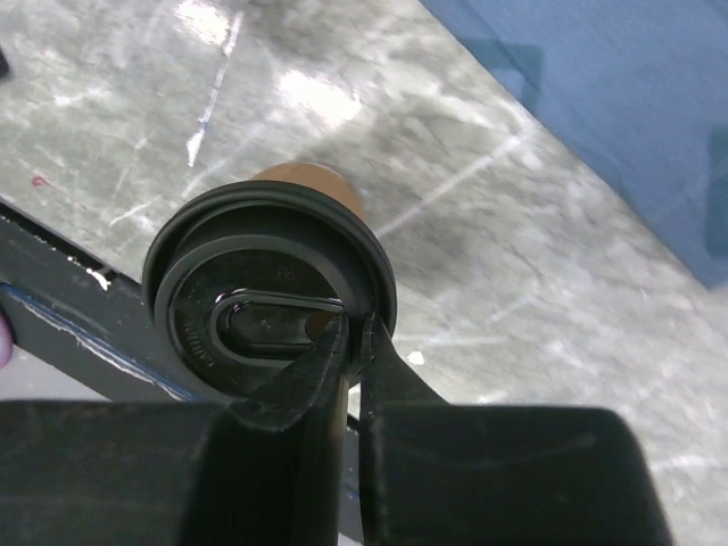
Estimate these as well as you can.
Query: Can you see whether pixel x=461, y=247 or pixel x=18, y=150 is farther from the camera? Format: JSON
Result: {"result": "pixel x=18, y=150"}
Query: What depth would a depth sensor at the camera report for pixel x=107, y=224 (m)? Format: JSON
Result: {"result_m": 0.290}
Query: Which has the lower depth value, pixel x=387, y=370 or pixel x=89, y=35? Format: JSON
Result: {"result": "pixel x=387, y=370"}
